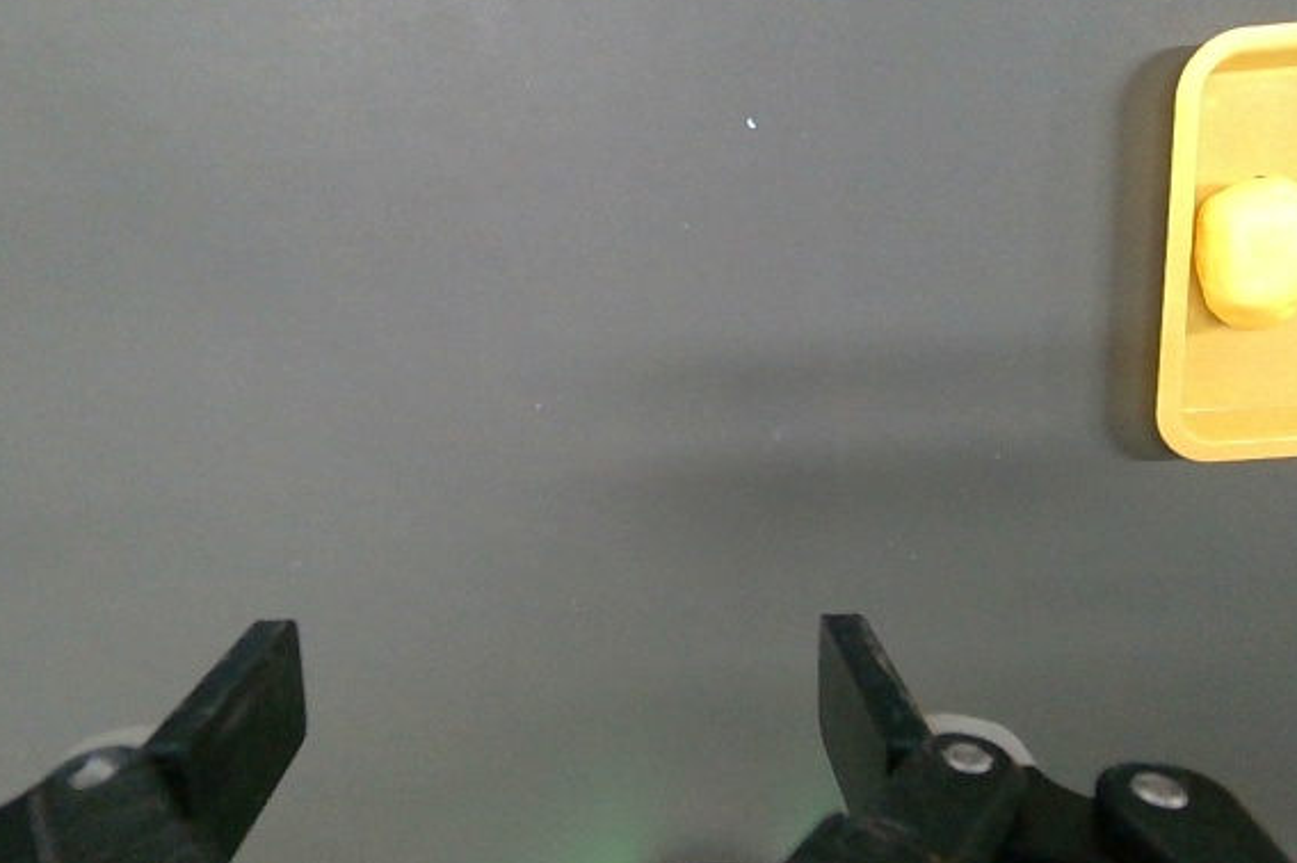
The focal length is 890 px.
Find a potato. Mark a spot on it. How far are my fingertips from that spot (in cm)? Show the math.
Where the fingertips would meet: at (563, 675), depth ≈ 16.4 cm
Potato: at (1257, 249), depth ≈ 50.7 cm
Forward = object depth - fingertip depth = 50.7 - 16.4 = 34.3 cm
Right of the fingertips ≈ 37.9 cm
Down from the fingertips ≈ -11.5 cm
Straight-line distance = √(forward² + right² + down²) = √(34.3² + 37.9² + (-11.5)²) = 52.4 cm
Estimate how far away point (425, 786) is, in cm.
65.6
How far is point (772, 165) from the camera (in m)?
0.55
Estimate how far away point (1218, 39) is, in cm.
50.5
